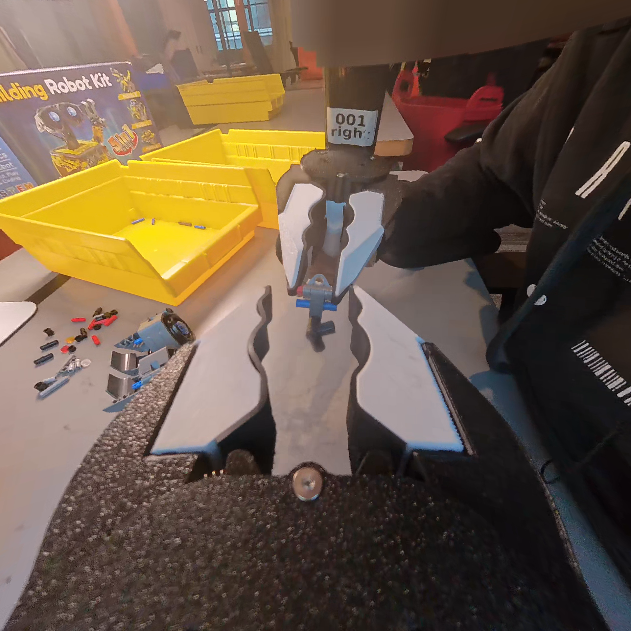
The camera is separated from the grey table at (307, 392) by 24 cm.
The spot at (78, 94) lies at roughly 47 cm from the camera.
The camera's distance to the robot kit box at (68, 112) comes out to 47 cm.
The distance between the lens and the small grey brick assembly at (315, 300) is 15 cm.
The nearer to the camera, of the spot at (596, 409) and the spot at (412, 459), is the spot at (412, 459).
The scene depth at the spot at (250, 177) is 39 cm.
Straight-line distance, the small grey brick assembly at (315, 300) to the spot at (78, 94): 65 cm.
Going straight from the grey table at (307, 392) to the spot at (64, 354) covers 28 cm.
